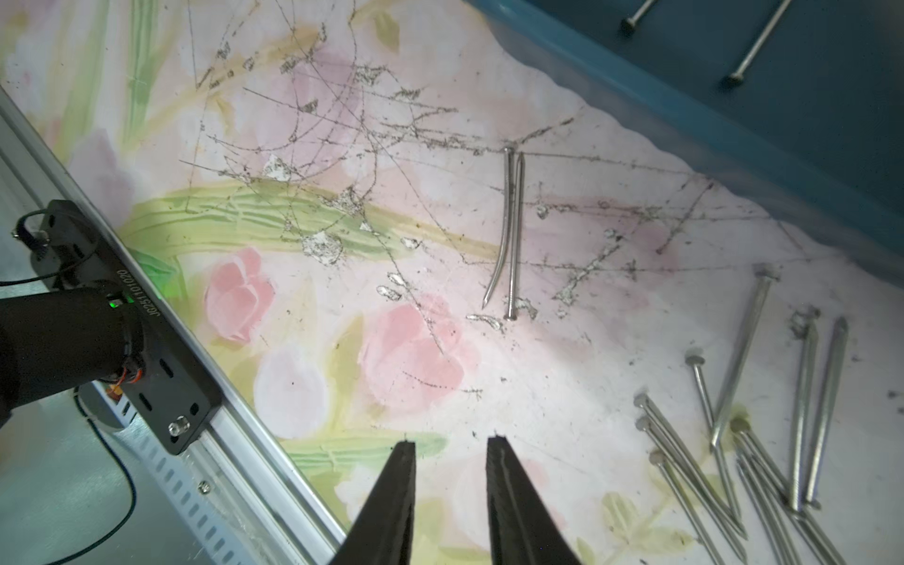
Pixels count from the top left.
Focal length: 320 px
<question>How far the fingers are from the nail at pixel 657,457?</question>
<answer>11.4cm</answer>
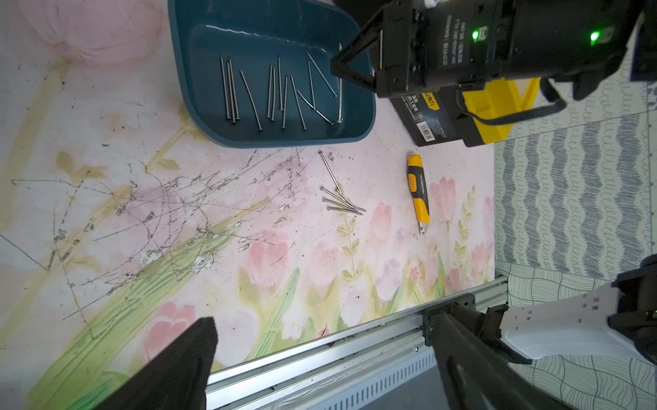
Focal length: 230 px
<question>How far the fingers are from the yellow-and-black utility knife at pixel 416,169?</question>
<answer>41.7cm</answer>
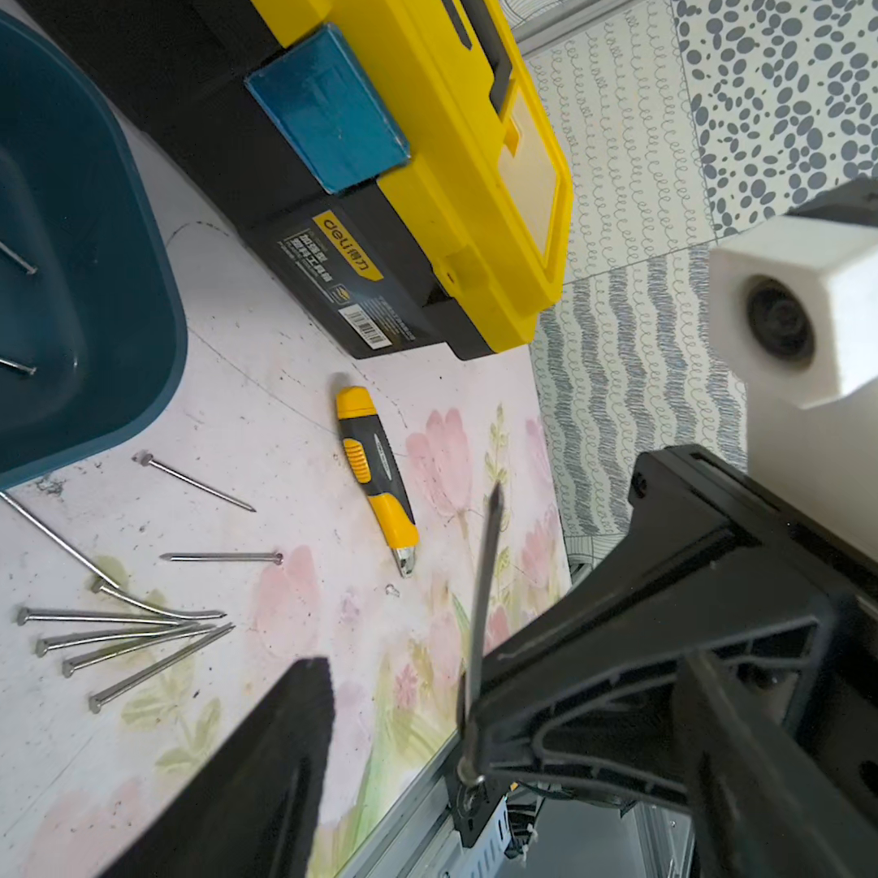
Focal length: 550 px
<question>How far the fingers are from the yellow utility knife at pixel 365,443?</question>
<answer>33.4cm</answer>
